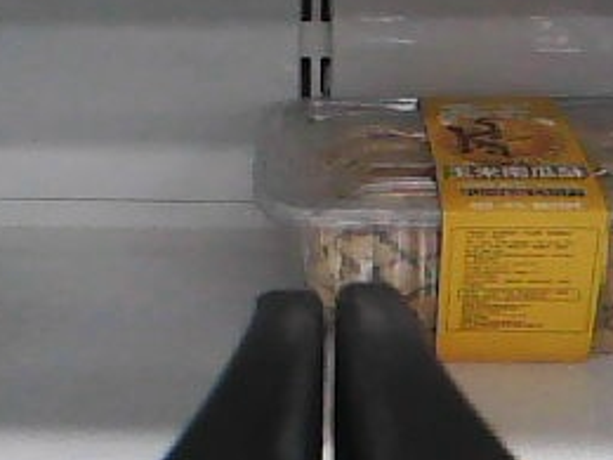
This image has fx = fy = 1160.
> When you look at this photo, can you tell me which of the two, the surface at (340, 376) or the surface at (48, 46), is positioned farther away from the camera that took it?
Farther: the surface at (48, 46)
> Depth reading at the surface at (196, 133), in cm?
The depth is 68.3 cm.
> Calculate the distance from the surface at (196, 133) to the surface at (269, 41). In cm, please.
That's roughly 7.1 cm.
